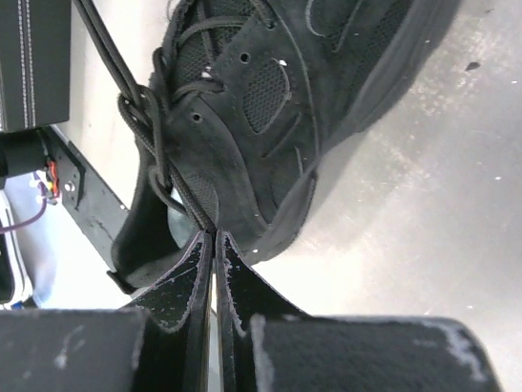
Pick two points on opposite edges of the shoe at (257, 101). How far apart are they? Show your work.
True size ~ 10.2 cm
Edge pixels: (154, 56), (343, 140)
Apparent size = sqrt((343 - 154)**2 + (140 - 56)**2) = 207 px
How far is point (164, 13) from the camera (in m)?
0.29
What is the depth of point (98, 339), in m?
0.03
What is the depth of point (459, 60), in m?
0.17
